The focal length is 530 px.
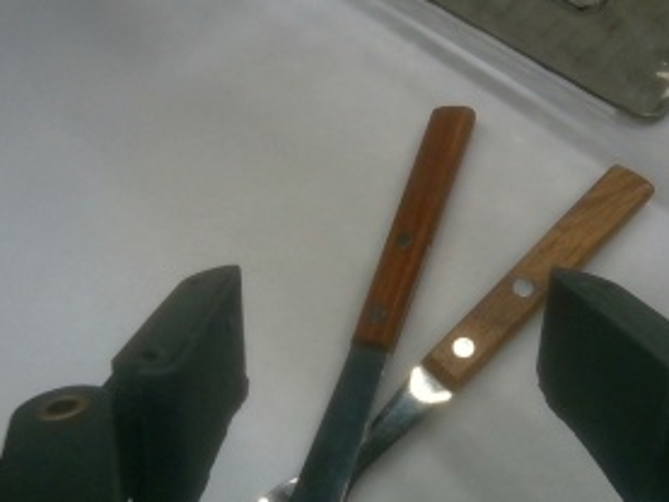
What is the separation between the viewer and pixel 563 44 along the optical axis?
0.644ft

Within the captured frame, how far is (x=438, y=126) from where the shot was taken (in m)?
0.191

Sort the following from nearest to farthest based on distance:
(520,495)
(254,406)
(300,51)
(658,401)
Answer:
(658,401), (520,495), (254,406), (300,51)

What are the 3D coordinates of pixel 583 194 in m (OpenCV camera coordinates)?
(0.088, -0.020, 0.183)

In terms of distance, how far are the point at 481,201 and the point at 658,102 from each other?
0.072m

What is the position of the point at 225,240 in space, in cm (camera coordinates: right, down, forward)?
(-3.9, -0.4, 19.1)

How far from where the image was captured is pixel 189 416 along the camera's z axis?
0.070m

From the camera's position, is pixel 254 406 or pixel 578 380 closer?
pixel 578 380

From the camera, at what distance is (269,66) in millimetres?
233

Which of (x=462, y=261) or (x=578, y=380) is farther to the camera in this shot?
(x=462, y=261)

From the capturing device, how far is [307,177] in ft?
0.658

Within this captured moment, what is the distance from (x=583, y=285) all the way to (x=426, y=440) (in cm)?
8.1

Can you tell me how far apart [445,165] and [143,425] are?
0.463 feet

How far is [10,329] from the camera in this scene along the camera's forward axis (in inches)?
7.20

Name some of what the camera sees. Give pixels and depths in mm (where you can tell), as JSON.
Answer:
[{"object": "wooden-handled fork", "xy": [544, 259]}, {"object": "wooden-handled knife", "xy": [411, 235], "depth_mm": 170}]

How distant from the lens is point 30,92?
24.1 cm

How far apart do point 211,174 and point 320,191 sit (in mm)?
44

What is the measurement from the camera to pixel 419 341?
164mm
